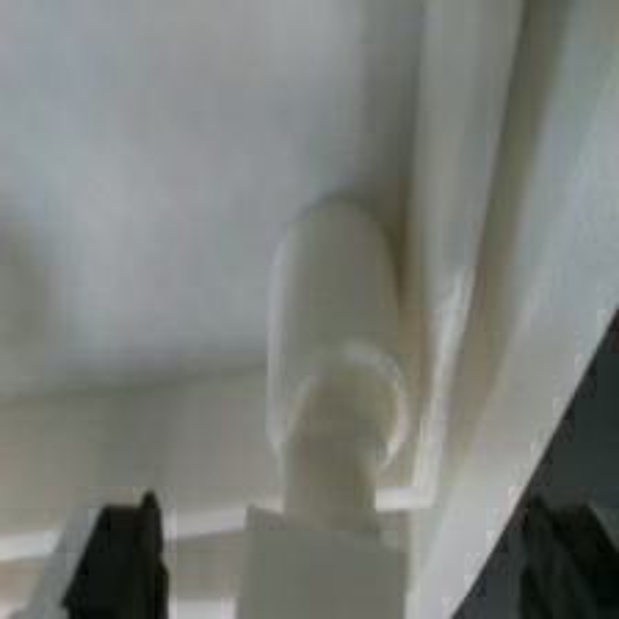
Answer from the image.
How far from the camera would you say the spot at (529, 460) is in cm? Just the number.
Answer: 10.8
Quick one: depth of the spot at (272, 341) in cm? Just the number.
Answer: 10.5
Taking depth into account, what's the distance between the spot at (147, 371) and the spot at (437, 484) in cm? Just the number.
Answer: 8.4
Give me the depth of the spot at (109, 59). (Unit: cm) Just the number.
Answer: 8.7
What's the 3D distance the spot at (106, 53) to the spot at (468, 482) in cm? Just the number.
Answer: 10.0
The spot at (147, 371) — depth in cm? Just the number.
Answer: 12.8
Need depth of the spot at (437, 484) from the camera. (Unit: cm) Just the number.
Answer: 11.8
